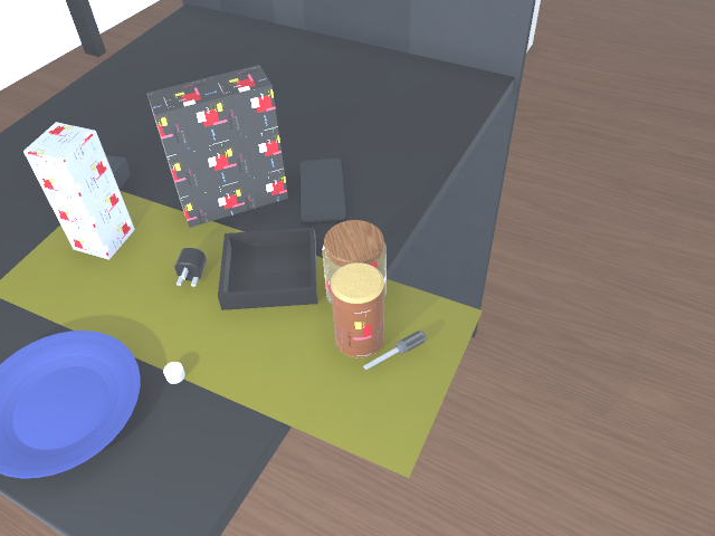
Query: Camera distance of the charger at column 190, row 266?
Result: I'd estimate 0.929 m.
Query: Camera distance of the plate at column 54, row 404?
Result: I'd estimate 0.813 m.
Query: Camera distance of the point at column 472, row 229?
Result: I'd estimate 1.642 m.
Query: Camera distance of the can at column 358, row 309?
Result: I'd estimate 0.774 m.
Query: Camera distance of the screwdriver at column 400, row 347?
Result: I'd estimate 0.846 m.
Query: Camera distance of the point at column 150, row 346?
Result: I'd estimate 0.876 m.
